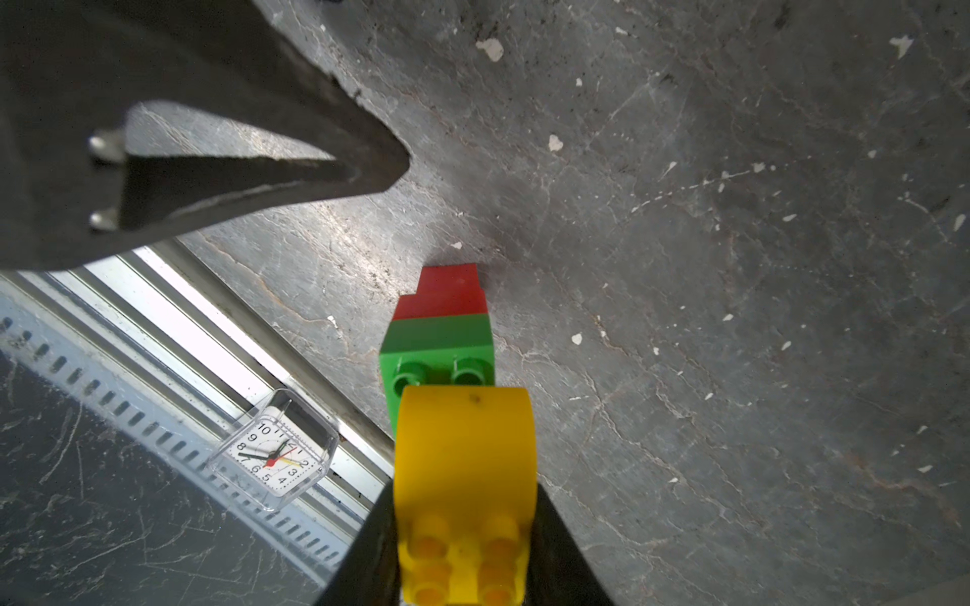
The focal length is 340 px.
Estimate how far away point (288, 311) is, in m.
0.210
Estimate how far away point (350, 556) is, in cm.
6.7
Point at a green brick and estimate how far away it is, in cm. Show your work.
Position in the image: (446, 346)
Opposite edges: (382, 379), (494, 361)
Size in the image = sqrt((494 - 382)^2 + (379 - 361)^2) = 113 px
Physical size: about 3.2 cm
Depth = focal length * physical size / size in the image = 340 * 3.2 / 113 = 9.6 cm
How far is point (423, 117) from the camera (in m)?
0.171
